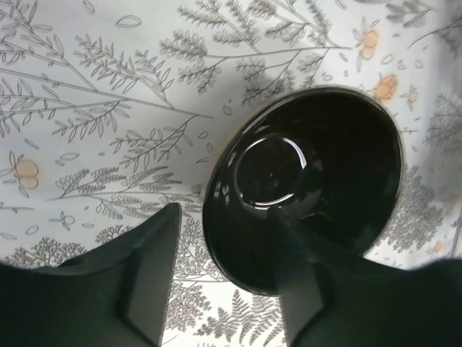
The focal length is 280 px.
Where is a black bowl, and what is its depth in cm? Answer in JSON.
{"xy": [316, 155], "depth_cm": 17.7}
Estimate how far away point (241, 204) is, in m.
0.18
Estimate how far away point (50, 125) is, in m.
0.14
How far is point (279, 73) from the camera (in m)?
0.17
